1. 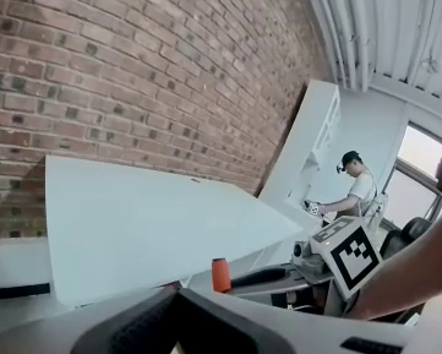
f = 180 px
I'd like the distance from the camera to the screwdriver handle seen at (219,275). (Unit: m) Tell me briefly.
I'd say 0.217 m.
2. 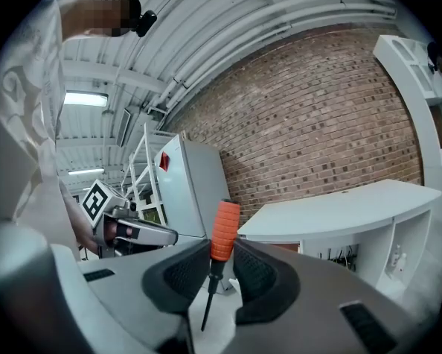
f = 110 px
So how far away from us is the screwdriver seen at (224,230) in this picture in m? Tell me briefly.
The screwdriver seen at (224,230) sits about 0.103 m away.
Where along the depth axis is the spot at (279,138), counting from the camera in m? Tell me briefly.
I'd estimate 0.996 m.
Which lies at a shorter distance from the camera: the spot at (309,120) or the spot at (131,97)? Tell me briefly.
Looks like the spot at (309,120).
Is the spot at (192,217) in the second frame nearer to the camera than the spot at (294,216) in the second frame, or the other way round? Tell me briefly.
the spot at (294,216) in the second frame
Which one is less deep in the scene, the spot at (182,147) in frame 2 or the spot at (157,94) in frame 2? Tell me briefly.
The spot at (182,147) in frame 2 is closer to the camera.
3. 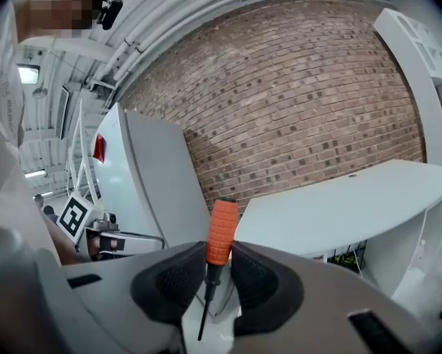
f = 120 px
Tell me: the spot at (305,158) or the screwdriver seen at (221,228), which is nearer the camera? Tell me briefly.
Going with the screwdriver seen at (221,228).
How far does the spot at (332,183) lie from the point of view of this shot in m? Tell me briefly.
Approximately 0.652 m.
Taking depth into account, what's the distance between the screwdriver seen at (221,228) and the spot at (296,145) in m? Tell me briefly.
Looks like 0.888 m.
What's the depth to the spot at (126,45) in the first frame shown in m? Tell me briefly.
Looks like 0.569 m.
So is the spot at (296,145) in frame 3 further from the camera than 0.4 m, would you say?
Yep
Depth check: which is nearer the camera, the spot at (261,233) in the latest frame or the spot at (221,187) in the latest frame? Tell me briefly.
the spot at (261,233) in the latest frame
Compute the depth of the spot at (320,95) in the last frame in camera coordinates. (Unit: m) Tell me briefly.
0.643 m, roughly.
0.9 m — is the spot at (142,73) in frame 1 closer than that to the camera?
Yep
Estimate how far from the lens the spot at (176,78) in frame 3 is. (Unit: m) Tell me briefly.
Roughly 1.009 m from the viewpoint.
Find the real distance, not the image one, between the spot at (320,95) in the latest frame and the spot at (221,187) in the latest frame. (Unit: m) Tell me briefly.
About 1.042 m, straight-line.
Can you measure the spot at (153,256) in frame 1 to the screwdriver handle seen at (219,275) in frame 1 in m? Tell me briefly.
Roughly 0.172 m.
